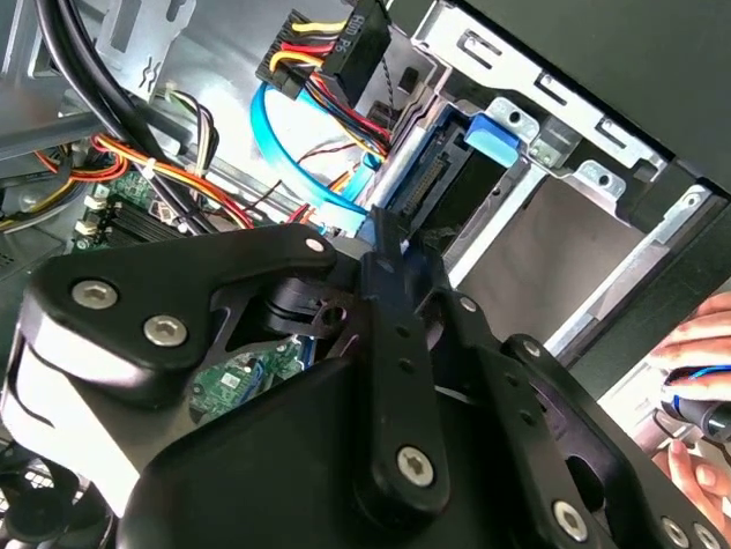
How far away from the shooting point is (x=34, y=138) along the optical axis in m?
0.214

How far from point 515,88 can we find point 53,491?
14.88 inches

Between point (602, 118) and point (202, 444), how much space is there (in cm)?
12.9

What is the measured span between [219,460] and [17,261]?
0.315 meters

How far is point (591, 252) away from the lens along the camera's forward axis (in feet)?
0.605

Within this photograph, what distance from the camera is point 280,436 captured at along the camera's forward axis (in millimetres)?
68

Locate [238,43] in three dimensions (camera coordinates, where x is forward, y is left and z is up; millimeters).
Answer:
(276, 78, 141)

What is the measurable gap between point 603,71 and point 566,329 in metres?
0.083

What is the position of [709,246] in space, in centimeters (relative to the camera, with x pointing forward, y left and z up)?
(13.7, -10.4, 0.8)

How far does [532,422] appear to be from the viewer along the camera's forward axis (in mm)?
83

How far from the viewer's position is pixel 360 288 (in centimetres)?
10.8

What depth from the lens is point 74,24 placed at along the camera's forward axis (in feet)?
0.528

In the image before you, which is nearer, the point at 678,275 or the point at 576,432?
the point at 576,432

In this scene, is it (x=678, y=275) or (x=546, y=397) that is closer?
(x=546, y=397)

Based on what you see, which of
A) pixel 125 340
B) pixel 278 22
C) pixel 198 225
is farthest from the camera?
pixel 278 22

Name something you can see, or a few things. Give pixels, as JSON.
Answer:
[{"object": "light blue data cable", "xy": [300, 178]}]

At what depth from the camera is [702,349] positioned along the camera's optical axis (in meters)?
0.316

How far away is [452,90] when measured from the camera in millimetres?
151
